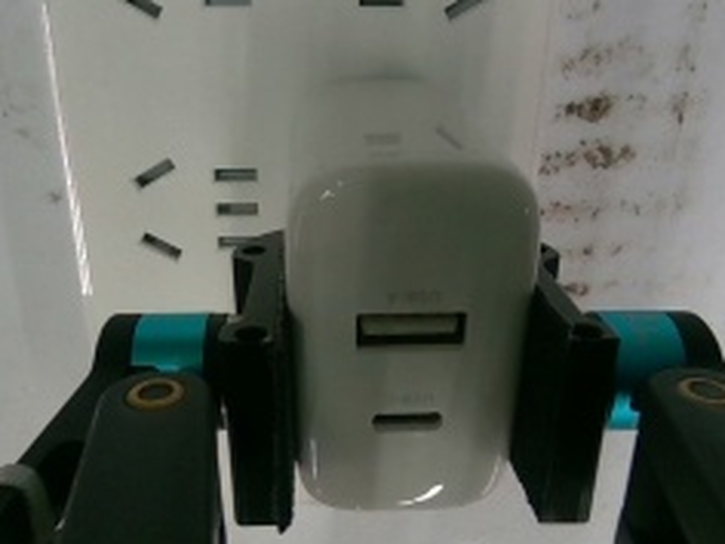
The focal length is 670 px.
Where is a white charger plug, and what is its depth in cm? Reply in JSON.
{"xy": [413, 210], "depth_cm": 8.6}
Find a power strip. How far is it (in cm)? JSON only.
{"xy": [219, 13], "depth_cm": 11.3}
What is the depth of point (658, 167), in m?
0.157
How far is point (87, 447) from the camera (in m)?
0.065
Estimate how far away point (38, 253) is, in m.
0.156
